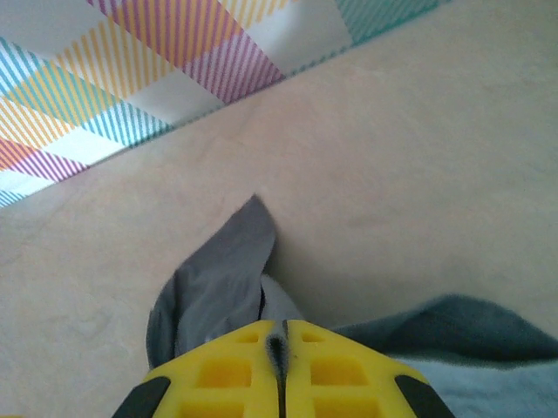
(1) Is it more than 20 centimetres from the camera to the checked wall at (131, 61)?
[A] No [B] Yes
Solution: B
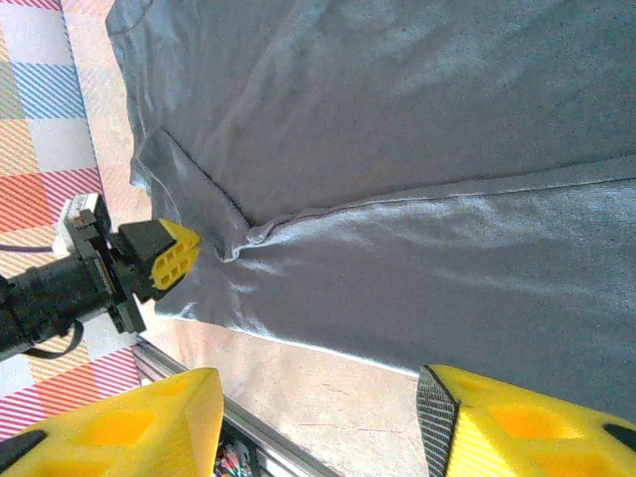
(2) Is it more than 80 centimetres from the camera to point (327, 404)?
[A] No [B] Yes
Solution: A
